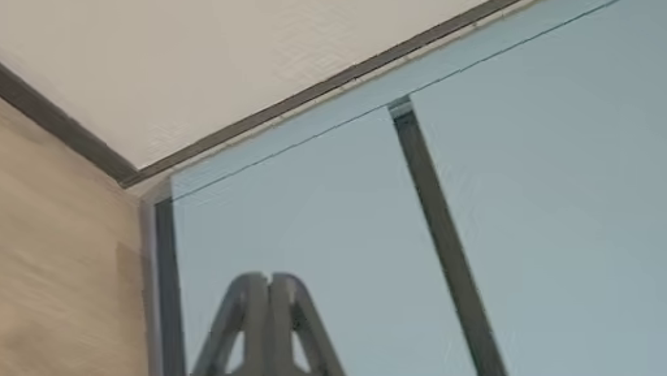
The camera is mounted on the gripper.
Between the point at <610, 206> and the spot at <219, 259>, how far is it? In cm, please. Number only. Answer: 51.4
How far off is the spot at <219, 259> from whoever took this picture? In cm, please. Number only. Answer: 92.5
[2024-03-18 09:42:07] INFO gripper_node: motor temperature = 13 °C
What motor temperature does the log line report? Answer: The log line reports a motor temperature of 13 °C.
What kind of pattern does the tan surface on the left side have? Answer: Faint wood-like streaks
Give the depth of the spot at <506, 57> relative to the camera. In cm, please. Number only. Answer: 85.1
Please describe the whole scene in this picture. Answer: The view is tilted, with large pale blue panels separated by a dark strip filling much of the right side. A plain off-white surface edged with dark trim is at the top left, and a tan surface is below it. A blurry grey gripper pokes in from the bottom edge.
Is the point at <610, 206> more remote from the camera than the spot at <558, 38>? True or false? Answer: False
